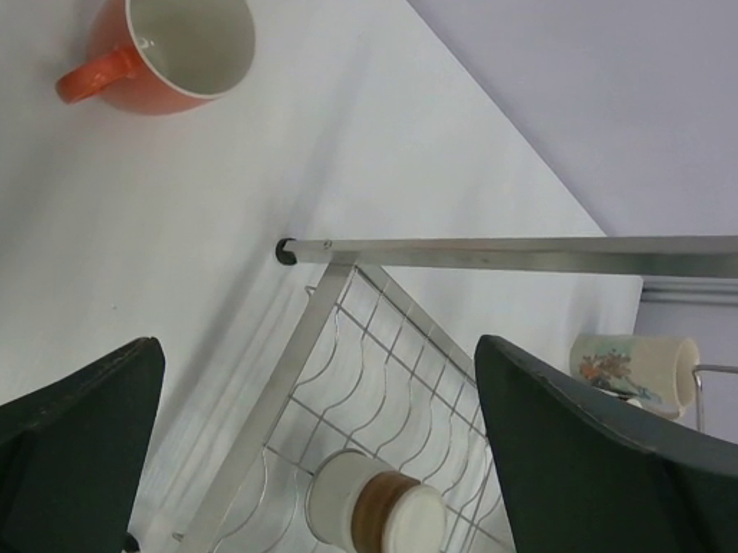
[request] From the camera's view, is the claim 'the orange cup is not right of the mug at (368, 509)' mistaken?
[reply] no
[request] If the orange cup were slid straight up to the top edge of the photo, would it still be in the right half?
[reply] no
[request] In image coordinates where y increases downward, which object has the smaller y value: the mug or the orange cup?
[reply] the orange cup
